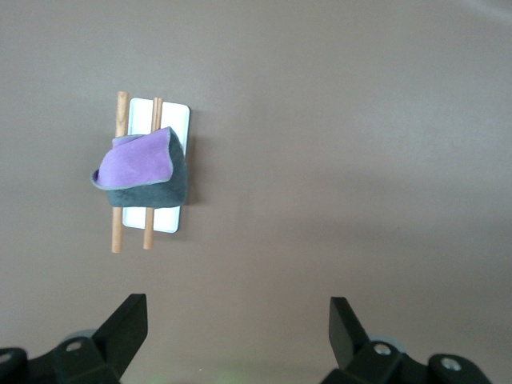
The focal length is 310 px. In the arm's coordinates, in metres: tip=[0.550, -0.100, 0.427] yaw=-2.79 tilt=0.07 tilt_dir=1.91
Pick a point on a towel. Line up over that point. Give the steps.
Towel: pixel (141, 172)
Where the gripper would land: (253, 192)
Error right in the image ≈ -0.152 m
Error up in the image ≈ 0.054 m
Image right, in the arm's axes = (cos(yaw), sin(yaw)) = (cos(-2.79), sin(-2.79)) = (-0.939, -0.344)
Image up, in the arm's axes = (-sin(yaw), cos(yaw)) = (0.344, -0.939)
Move = error right * image right + error up * image up = -0.152 * (-0.939, -0.344) + 0.054 * (0.344, -0.939) = (0.161, 0.002) m
Target = tip + move = (0.550, -0.100) + (0.161, 0.002) = (0.711, -0.098) m
Length of the move = sqrt(0.161^2 + 0.002^2) = 0.161 m
Lined up to begin with (within 0.02 m)? 0.161 >= 0.02, so no
